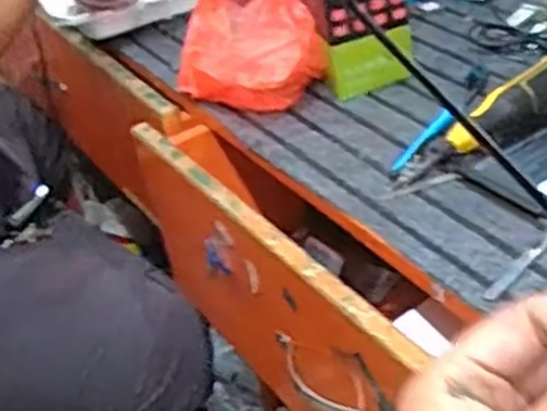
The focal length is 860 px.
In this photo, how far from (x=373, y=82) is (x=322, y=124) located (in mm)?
74

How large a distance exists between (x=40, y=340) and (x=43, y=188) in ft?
0.602

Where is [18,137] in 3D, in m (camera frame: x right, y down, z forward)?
(-0.388, -0.103, 1.369)

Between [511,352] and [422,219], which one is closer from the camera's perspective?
[511,352]

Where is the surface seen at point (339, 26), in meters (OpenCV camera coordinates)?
(0.059, -0.161, 0.778)

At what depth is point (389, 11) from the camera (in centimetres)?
77.9

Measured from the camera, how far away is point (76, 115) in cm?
124.2

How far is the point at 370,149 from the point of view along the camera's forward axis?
0.746m

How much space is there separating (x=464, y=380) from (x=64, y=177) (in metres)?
1.271

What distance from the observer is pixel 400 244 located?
62.5 centimetres

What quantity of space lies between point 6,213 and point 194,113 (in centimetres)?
31.8

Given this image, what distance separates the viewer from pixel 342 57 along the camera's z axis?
0.800m

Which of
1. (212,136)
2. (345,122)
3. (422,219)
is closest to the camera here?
(422,219)

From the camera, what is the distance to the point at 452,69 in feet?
2.787

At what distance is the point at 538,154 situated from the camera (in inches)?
26.44

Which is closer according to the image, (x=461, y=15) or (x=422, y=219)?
(x=422, y=219)

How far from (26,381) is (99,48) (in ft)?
1.314

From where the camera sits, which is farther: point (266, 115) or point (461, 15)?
point (461, 15)

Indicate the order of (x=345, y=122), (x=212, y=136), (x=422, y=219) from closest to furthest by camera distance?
(x=422, y=219)
(x=345, y=122)
(x=212, y=136)

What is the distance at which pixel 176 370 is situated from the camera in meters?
0.919

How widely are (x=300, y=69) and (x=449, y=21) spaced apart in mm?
225

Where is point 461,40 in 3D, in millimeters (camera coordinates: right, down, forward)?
(196, -172, 893)

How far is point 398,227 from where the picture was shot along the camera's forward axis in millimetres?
636
